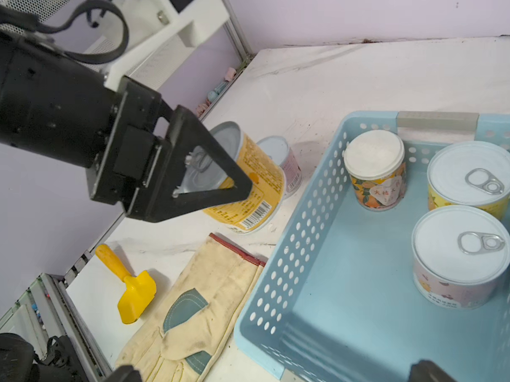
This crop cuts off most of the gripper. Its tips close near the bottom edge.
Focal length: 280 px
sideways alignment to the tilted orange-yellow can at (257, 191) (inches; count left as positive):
0.6
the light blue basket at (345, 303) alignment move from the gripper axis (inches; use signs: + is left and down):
(-3.2, 5.6)
